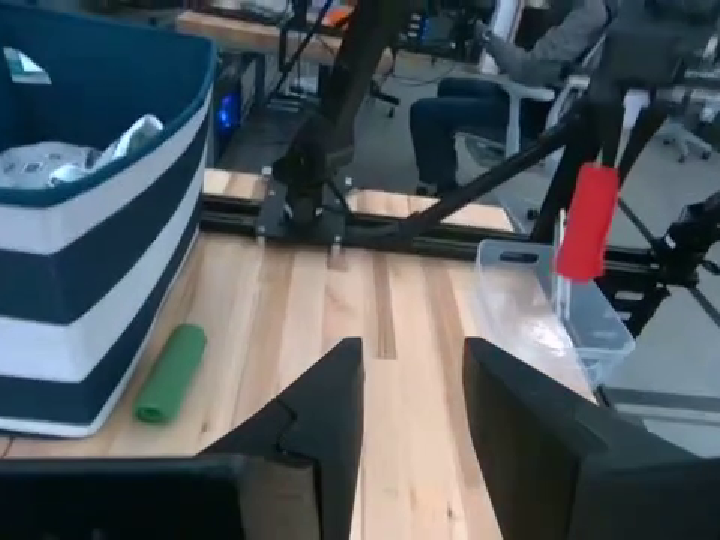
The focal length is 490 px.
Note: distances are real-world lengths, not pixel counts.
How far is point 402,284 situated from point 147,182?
15.36 inches

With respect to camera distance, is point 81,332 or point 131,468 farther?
point 81,332

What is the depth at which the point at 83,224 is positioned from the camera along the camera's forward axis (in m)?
0.31

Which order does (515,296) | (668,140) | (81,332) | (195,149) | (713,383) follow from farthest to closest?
(668,140) > (713,383) > (515,296) > (195,149) > (81,332)

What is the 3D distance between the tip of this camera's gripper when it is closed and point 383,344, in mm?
477

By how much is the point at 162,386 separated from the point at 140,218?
0.17 m

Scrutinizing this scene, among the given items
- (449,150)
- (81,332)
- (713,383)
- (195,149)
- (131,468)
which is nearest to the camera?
(131,468)

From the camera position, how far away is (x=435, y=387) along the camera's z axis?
537 mm

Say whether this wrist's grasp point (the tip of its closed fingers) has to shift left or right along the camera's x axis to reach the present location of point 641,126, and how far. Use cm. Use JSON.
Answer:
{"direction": "right", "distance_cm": 21.1}

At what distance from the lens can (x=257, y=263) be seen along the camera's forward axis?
0.67 metres

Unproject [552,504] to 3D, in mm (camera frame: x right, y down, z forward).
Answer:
(26, 32, 65)

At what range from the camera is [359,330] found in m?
0.59

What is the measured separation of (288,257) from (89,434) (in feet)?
1.11

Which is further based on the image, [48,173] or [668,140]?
[668,140]

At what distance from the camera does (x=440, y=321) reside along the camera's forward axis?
2.061 ft

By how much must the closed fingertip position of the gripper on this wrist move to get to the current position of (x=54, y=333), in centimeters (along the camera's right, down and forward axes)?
(-22.5, 2.4, 23.1)

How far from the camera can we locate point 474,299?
0.68m

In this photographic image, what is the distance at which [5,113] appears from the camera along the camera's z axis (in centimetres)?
58.4

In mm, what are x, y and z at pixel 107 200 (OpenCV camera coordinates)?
(-165, -46, 321)

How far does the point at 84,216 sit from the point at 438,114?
212.9 centimetres

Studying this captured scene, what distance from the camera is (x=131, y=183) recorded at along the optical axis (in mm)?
345

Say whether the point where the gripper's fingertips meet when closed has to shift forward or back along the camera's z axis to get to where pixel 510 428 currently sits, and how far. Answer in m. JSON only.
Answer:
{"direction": "back", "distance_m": 0.031}

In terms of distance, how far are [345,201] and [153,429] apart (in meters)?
0.44

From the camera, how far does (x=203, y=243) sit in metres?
0.69

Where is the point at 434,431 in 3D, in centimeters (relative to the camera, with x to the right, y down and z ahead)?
(7.6, 16.4, 49.0)

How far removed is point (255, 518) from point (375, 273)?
2.147 ft

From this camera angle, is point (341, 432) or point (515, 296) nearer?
point (341, 432)
